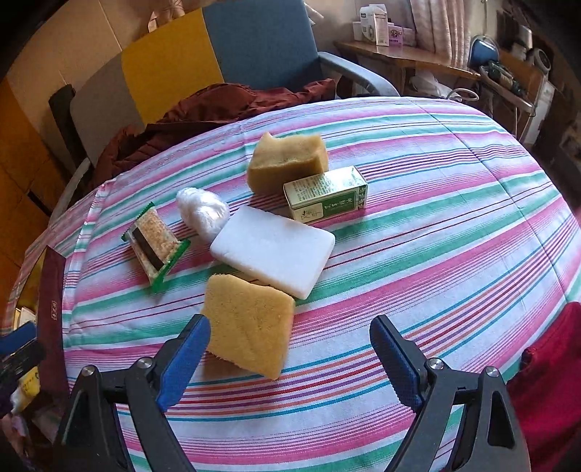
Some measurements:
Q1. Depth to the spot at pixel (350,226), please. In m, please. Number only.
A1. 0.20

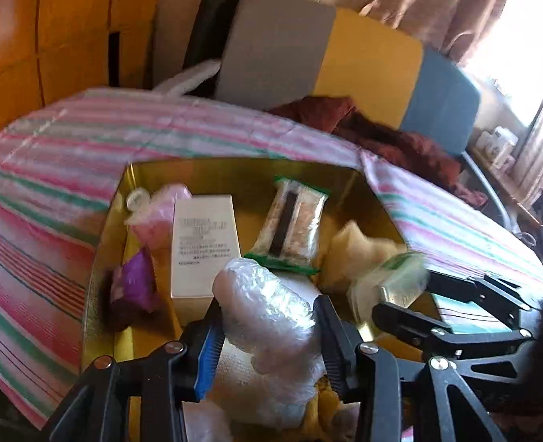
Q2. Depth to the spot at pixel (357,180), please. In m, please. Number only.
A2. 0.29

